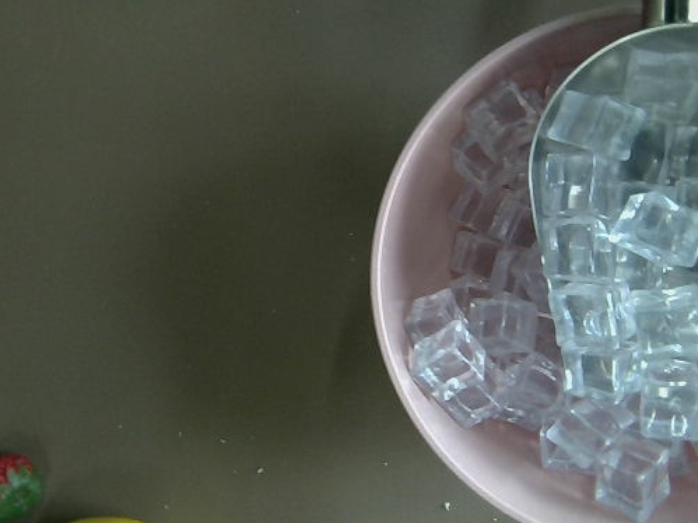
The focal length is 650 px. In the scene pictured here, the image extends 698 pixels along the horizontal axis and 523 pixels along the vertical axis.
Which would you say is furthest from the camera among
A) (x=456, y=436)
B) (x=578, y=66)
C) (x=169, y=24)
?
(x=169, y=24)

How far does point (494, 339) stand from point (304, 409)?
0.380 feet

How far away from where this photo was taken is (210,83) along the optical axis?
34.4cm

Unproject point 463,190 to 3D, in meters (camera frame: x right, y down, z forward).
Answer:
(0.055, -0.034, 0.314)

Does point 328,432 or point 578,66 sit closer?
point 578,66

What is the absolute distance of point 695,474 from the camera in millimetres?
275

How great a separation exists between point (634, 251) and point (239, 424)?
214 millimetres

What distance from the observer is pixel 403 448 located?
1.135ft

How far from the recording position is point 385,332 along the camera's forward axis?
0.805 ft

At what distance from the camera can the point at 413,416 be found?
0.805ft

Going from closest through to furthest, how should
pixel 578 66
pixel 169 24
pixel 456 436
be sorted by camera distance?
pixel 578 66, pixel 456 436, pixel 169 24

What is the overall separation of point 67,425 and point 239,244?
13.7 centimetres

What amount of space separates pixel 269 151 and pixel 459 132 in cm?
10.7

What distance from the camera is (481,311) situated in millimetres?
289

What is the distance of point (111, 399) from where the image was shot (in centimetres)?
34.9

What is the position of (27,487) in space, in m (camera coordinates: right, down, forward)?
(-0.165, 0.116, 0.327)

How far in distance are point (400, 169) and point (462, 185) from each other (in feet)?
0.262

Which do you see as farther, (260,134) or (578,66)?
(260,134)

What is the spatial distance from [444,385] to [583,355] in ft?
0.189

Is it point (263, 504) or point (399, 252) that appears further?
point (263, 504)

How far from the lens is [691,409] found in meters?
0.254

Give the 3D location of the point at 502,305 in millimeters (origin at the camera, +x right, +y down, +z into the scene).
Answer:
(67, 19, 286)

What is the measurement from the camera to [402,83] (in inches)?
13.44
